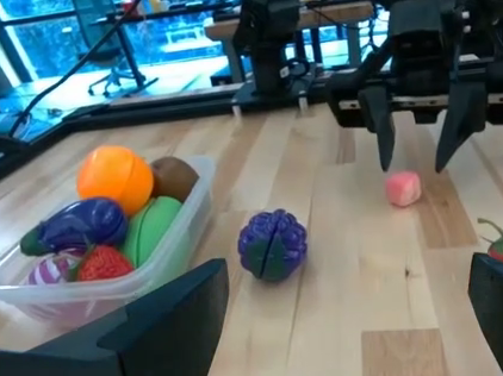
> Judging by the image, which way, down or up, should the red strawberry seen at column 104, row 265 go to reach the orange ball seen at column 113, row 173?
Up
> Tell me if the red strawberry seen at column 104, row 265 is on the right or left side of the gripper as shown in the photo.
Left
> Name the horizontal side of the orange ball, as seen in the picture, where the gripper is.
Right
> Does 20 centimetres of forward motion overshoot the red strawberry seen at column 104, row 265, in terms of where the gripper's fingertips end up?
Yes
